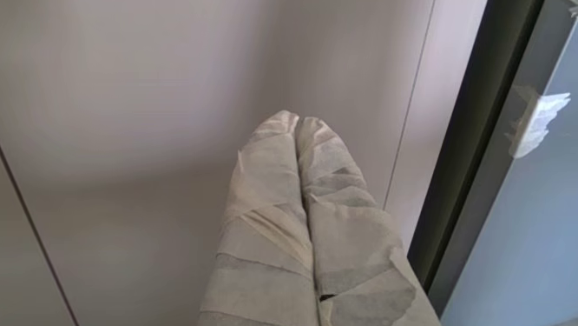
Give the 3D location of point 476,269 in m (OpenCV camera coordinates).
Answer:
(0.281, 0.161, 0.880)

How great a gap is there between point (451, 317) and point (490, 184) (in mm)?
329

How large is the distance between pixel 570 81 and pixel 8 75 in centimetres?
56.1

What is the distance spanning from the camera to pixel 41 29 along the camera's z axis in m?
0.46

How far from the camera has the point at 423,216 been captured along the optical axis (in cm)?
92.4

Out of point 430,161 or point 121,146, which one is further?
point 430,161

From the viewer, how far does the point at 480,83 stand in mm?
716

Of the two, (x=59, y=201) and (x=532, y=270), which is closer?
(x=59, y=201)

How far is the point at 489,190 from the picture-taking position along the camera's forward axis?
75.6 centimetres

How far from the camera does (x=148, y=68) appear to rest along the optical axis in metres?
0.53

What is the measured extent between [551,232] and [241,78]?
22.14 inches

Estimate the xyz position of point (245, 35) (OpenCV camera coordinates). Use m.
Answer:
(-0.043, -0.122, 0.540)

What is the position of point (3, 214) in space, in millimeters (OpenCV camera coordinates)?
(-311, 55, 592)

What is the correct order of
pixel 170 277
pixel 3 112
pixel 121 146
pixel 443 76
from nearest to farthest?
pixel 3 112 → pixel 121 146 → pixel 443 76 → pixel 170 277

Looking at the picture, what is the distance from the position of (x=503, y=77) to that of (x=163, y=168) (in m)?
0.40

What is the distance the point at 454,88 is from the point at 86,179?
0.44 m

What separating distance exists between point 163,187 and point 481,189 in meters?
0.42

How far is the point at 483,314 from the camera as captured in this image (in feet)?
3.34

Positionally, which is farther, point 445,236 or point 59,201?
point 445,236

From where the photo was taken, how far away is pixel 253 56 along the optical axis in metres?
0.56

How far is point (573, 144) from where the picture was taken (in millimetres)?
715

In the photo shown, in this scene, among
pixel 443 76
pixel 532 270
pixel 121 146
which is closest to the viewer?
pixel 121 146

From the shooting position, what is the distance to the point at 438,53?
652mm
